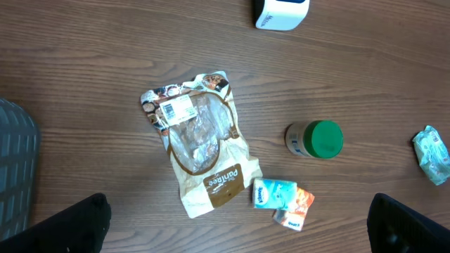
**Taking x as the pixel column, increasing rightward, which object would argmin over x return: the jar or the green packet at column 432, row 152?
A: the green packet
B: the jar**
B

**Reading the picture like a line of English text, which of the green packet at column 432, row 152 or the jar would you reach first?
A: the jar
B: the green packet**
A

